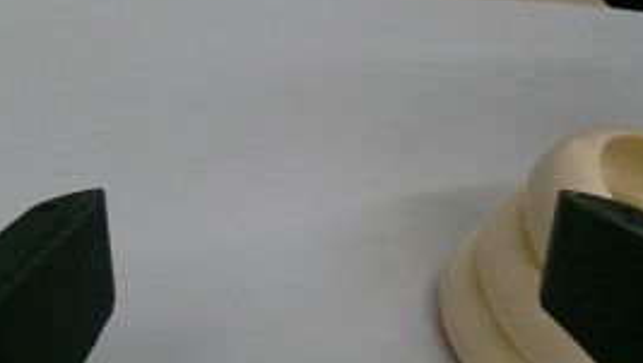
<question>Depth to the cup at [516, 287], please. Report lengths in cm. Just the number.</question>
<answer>19.7</answer>
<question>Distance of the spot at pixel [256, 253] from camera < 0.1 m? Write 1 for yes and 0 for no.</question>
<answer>0</answer>
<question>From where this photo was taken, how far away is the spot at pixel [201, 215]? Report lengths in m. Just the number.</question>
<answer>0.241</answer>
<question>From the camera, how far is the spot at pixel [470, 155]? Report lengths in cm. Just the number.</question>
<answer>33.6</answer>
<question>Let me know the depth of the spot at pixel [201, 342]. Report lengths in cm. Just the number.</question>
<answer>20.2</answer>
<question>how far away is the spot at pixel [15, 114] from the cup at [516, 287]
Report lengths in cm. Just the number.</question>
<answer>23.4</answer>
